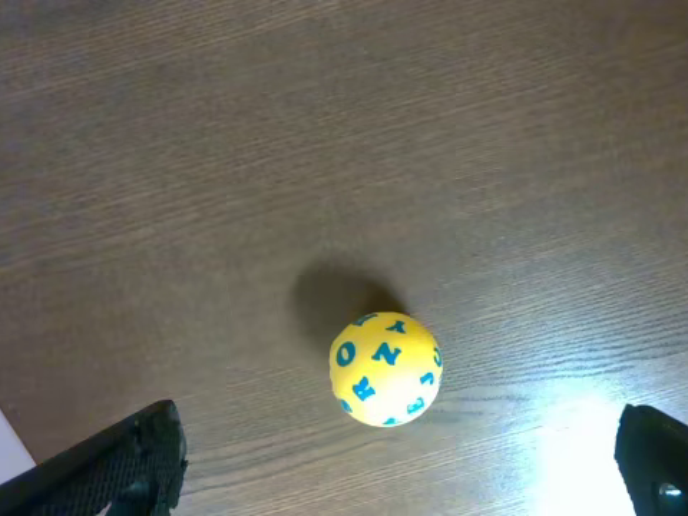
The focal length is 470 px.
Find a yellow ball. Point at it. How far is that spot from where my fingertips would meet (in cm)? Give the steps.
Where the fingertips would meet: pixel (404, 427), depth ≈ 9.5 cm
Yellow ball: pixel (386, 356), depth ≈ 24.7 cm
Ahead = object depth - fingertip depth = 24.7 - 9.5 = 15.2 cm
Right of the fingertips ≈ -1.0 cm
Down from the fingertips ≈ 1.8 cm
Distance = sqrt(ahead^2 + right^2 + down^2) = sqrt(15.2^2 + (-1.0)^2 + 1.8^2) = 15.3 cm
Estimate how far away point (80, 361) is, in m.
0.29
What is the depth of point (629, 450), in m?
0.09
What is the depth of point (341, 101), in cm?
28.7
